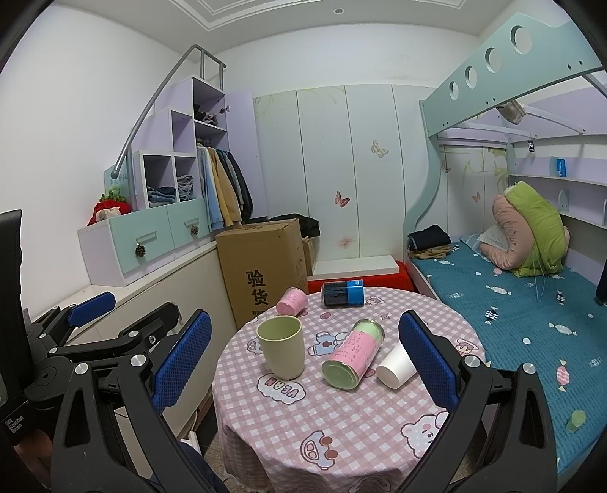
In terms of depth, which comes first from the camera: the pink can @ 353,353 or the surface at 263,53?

The pink can @ 353,353.

